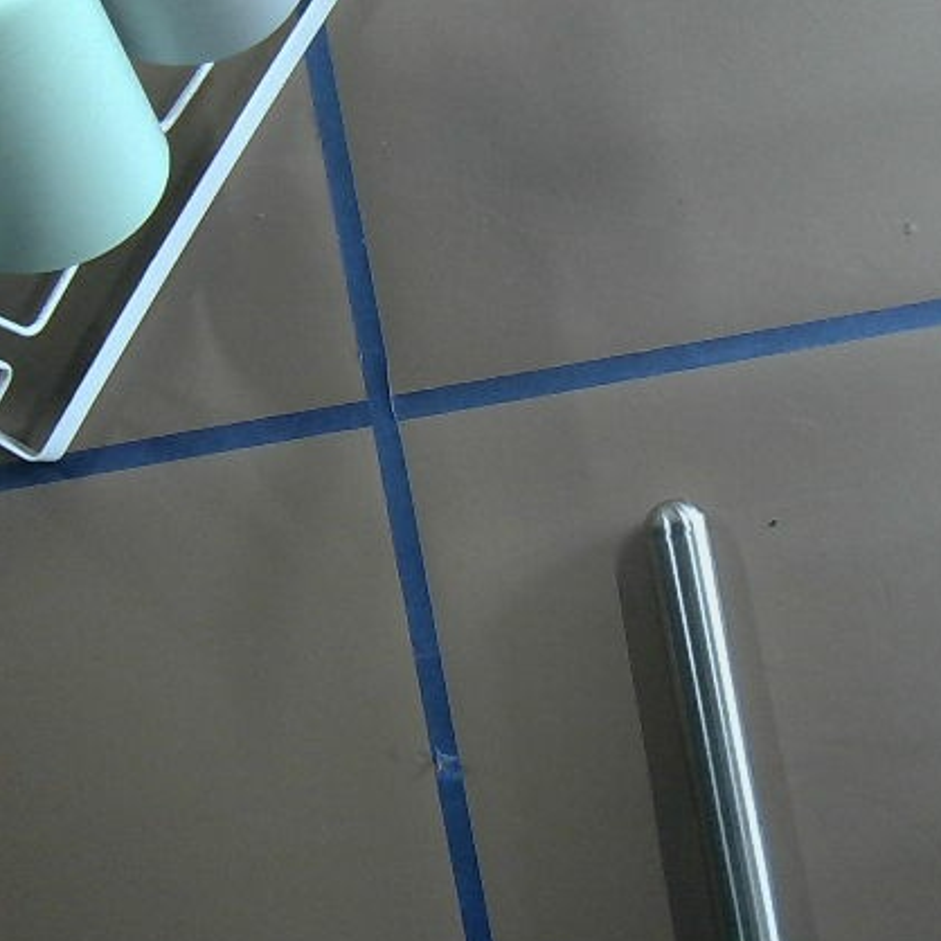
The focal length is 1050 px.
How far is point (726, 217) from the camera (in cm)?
38.9
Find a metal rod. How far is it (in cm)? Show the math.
Pixel: (687, 575)
Opposite edges: (690, 747), (743, 737)
Span in the image = sqrt((743 - 690)**2 + (747 - 737)**2) = 54 px
Real span ~ 1.9 cm
Distance from the camera = focal length * real span / span in the image = 1050 * 1.9 / 54 = 36.9 cm
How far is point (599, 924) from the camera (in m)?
0.389
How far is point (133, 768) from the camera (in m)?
0.385
